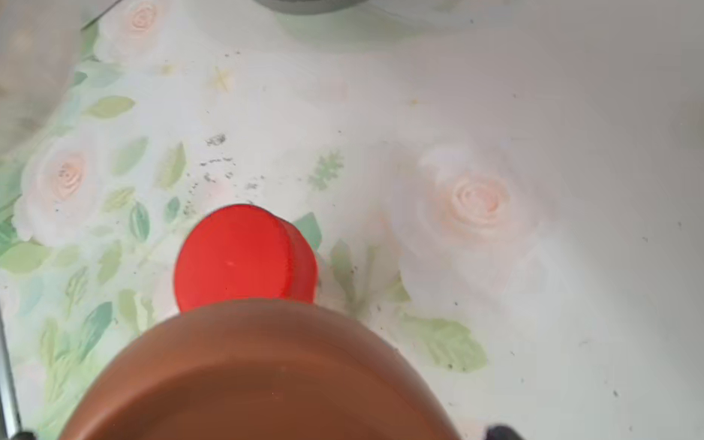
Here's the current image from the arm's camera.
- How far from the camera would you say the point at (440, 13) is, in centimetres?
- 42.5 cm
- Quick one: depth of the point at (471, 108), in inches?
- 15.5 in
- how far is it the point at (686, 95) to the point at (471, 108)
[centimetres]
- 13.0 cm
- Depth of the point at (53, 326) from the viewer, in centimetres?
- 39.8 cm
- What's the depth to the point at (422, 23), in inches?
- 16.7 in
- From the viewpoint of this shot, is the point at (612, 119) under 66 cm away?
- yep
